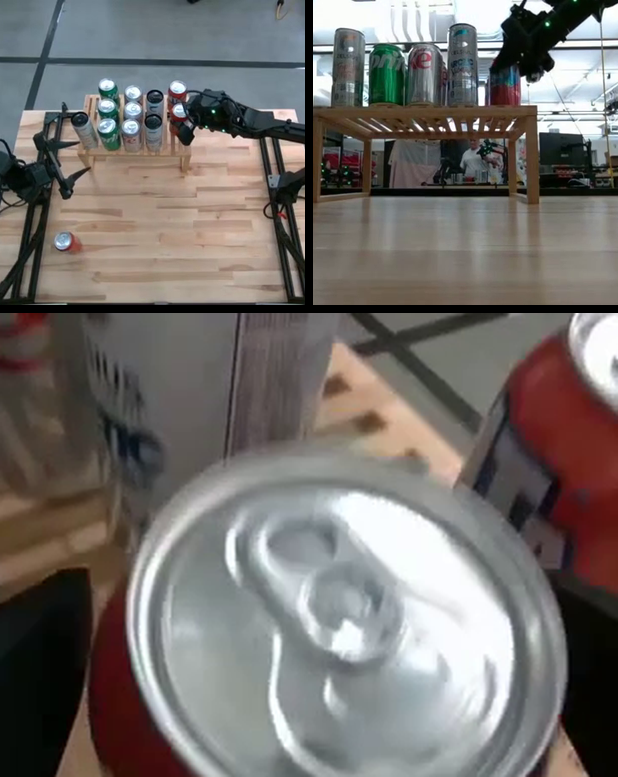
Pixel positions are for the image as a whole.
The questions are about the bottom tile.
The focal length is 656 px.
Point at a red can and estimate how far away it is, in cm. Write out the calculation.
Position in the image: (343, 618)
Edges: (95, 651), (566, 651)
Size in the image = 566 - 95 = 471 px
True size: about 5.7 cm
Depth = focal length * true size / size in the image = 656 * 5.7 / 471 = 7.9 cm
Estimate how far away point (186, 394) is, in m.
0.13
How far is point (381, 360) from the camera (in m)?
1.90
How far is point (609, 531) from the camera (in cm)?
11.7
